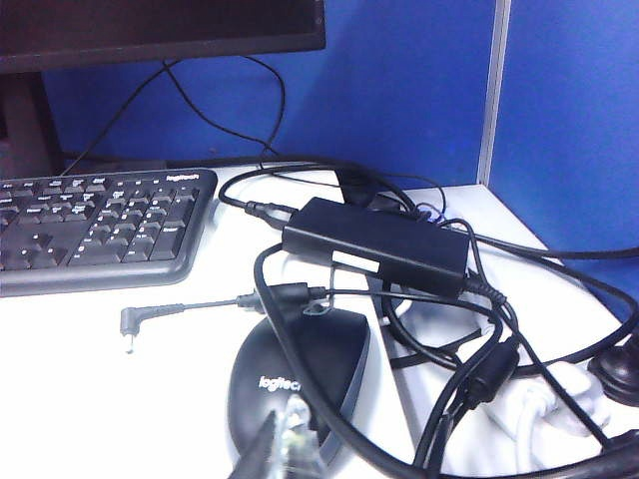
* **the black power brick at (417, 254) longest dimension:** 0.128 meters
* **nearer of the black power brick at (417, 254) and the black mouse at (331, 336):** the black mouse
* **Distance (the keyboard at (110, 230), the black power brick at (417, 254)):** 0.233 meters
